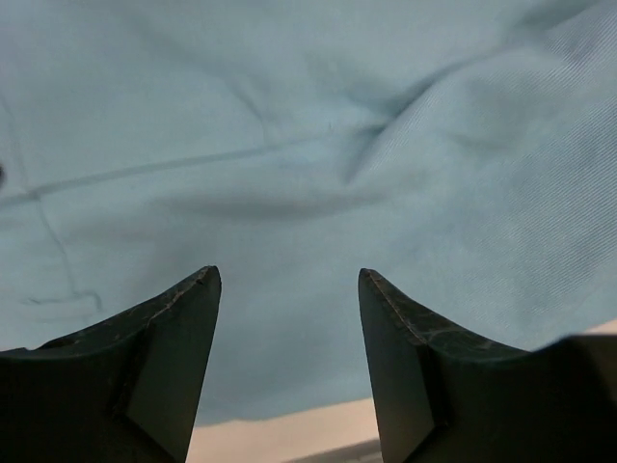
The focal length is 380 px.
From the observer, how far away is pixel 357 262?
8.81 inches

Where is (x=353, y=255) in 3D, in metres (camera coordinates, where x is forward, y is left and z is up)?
(0.222, -0.030, -0.012)

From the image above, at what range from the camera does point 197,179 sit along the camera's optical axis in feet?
0.71

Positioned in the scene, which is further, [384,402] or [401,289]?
[401,289]

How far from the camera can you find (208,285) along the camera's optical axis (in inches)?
5.17

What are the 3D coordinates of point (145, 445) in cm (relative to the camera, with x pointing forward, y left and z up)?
(8.3, 3.4, -4.6)

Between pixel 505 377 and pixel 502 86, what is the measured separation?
0.682ft

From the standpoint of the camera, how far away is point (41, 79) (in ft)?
0.66

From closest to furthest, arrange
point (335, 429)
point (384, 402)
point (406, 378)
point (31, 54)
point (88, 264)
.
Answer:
point (406, 378), point (384, 402), point (31, 54), point (88, 264), point (335, 429)

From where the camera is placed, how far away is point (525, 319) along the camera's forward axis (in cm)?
24.7

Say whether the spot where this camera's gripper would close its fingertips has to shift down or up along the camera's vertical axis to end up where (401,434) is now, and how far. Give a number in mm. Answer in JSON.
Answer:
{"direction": "down", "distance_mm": 27}

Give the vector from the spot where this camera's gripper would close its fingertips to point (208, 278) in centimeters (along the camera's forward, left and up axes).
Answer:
(-1.8, 2.7, 0.2)

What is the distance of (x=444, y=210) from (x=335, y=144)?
0.07m

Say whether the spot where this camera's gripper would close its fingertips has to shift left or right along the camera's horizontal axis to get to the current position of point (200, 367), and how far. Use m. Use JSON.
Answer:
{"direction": "left", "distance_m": 0.027}

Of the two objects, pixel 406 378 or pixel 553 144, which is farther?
pixel 553 144

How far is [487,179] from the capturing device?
0.706 ft

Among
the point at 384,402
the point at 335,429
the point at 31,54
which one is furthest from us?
the point at 335,429

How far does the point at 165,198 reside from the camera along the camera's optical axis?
0.22 m

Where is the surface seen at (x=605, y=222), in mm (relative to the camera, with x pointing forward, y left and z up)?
(224, -182, 8)

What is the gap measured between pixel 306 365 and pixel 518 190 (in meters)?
0.17

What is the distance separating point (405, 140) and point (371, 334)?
0.13 metres

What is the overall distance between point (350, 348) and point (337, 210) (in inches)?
3.82

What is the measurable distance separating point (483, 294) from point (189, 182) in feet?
0.64

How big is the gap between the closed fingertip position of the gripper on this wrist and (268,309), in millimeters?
90

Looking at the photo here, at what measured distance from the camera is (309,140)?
0.21 m

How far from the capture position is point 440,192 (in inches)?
8.51
